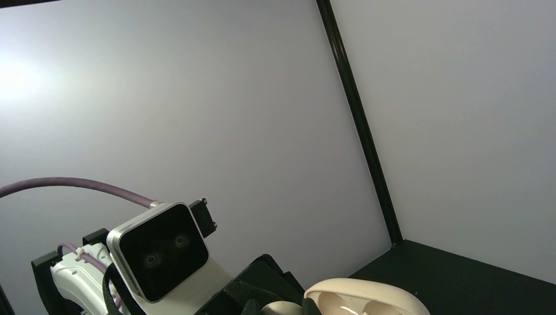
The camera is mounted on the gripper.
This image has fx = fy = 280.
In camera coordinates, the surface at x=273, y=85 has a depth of 0.830m.
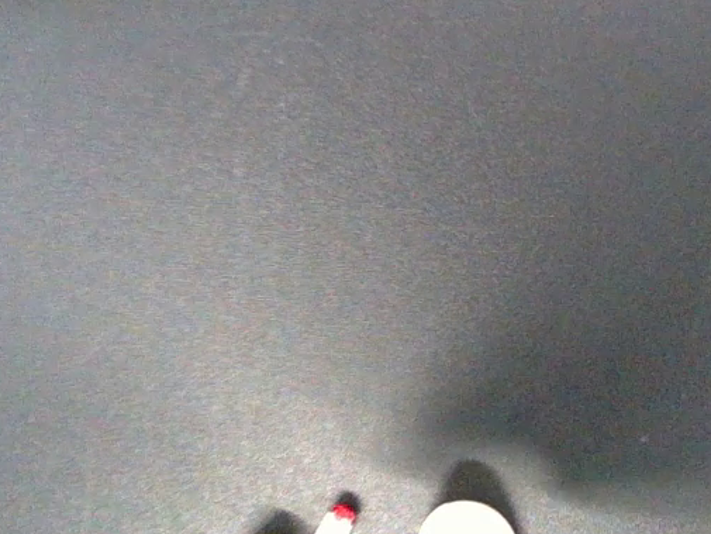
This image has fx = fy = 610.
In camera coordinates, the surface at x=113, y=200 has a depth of 0.155m.
